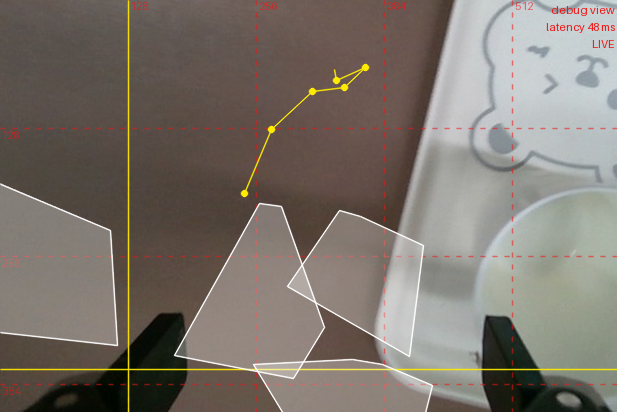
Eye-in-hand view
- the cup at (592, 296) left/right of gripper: right
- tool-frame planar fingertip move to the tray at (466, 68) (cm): right: 5.8; up: 9.4
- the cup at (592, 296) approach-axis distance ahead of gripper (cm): 6.7
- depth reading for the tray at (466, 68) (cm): 24.0
